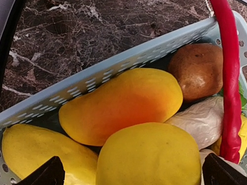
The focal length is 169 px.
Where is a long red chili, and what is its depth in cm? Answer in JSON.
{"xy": [225, 57], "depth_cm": 13.4}
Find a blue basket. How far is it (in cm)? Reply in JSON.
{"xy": [124, 59], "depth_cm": 11.8}
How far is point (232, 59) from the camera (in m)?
0.13
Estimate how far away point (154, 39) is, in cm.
12.4
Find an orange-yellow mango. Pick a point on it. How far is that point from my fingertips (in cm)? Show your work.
Where the fingertips would meet: at (134, 166), depth ≈ 9.2 cm
Orange-yellow mango: at (122, 103), depth ≈ 13.6 cm
Ahead = object depth − fingertip depth = 13.6 − 9.2 = 4.4 cm
Right of the fingertips ≈ -0.9 cm
Down from the fingertips ≈ -3.2 cm
Total distance = √(ahead² + right² + down²) = √(4.4² + (-0.9)² + (-3.2)²) = 5.5 cm
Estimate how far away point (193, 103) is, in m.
0.19
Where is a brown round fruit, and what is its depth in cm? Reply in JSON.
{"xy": [198, 69], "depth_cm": 16.5}
